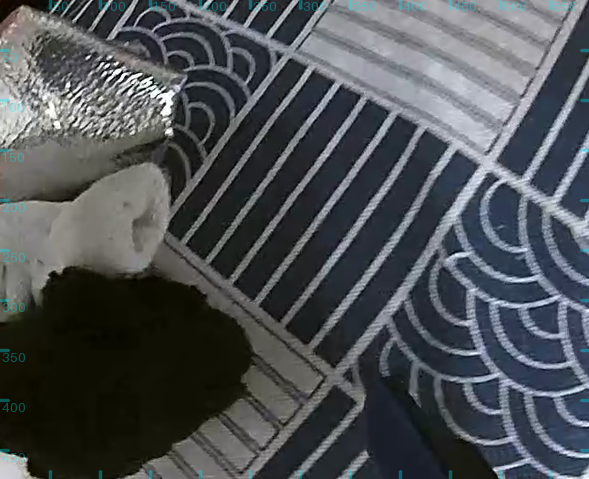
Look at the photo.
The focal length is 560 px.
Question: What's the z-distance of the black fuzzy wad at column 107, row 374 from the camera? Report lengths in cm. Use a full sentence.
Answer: In this image, the depth of the black fuzzy wad at column 107, row 374 is roughly 11.6 cm.

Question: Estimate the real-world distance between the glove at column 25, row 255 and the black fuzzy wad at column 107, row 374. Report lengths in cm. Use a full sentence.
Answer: The glove at column 25, row 255 and the black fuzzy wad at column 107, row 374 are 3.9 cm apart.

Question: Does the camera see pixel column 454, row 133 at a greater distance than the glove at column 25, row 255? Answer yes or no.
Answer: Yes

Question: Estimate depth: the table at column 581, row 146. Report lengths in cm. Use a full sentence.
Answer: Measured from the camera, the table at column 581, row 146 is 14.2 cm away.

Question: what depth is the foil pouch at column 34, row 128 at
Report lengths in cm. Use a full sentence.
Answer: Seen from the camera, the foil pouch at column 34, row 128 lies at a depth of 15.2 cm.

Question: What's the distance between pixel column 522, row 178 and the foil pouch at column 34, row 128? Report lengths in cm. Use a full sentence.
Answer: The actual distance between pixel column 522, row 178 and the foil pouch at column 34, row 128 is close to 14.2 cm.

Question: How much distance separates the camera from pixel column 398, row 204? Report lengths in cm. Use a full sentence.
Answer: The z-distance from the camera to pixel column 398, row 204 is 15.7 cm.

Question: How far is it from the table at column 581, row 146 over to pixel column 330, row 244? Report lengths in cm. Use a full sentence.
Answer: The real-world distance between the table at column 581, row 146 and pixel column 330, row 244 is approximately 7.9 cm.

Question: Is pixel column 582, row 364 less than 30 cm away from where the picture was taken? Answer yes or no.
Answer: Yes

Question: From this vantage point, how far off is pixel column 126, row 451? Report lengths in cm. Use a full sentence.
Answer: The z-distance from the camera to pixel column 126, row 451 is 12.8 cm.

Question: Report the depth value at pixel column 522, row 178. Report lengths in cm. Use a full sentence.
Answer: The z-distance from the camera to pixel column 522, row 178 is 14.6 cm.

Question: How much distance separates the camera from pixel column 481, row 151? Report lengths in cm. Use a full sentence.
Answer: The depth of pixel column 481, row 151 is 15.2 cm.

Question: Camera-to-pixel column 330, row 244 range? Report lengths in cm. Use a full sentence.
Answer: Along the camera's viewing axis, pixel column 330, row 244 is 16.2 cm out.

